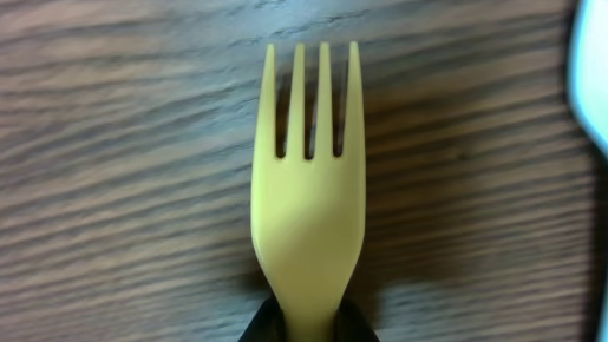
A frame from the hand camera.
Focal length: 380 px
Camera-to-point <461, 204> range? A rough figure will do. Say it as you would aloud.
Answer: three inches
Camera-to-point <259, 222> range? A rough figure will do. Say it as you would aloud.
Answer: three inches
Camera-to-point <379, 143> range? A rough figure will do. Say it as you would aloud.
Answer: three inches
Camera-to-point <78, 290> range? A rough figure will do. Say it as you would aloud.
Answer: four inches
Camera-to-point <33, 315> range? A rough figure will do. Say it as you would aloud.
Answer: four inches
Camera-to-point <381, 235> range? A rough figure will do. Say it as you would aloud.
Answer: four inches
